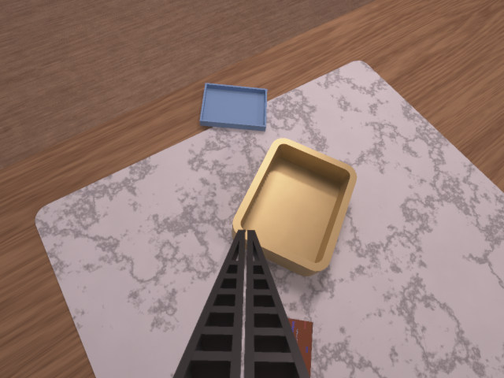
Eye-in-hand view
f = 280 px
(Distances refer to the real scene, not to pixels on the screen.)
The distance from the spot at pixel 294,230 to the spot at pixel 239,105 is 19.9 centimeters.
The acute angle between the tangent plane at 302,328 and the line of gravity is 90 deg.
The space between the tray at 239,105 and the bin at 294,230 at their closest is 4.1 centimeters.
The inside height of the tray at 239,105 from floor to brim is 0.8 centimeters.
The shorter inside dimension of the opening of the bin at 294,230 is 9.3 centimeters.
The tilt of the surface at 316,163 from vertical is 0 deg.
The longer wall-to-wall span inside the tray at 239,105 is 8.7 centimeters.
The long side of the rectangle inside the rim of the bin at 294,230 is 12.1 centimeters.
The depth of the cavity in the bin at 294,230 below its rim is 3.2 centimeters.
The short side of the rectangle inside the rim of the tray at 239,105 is 6.4 centimeters.
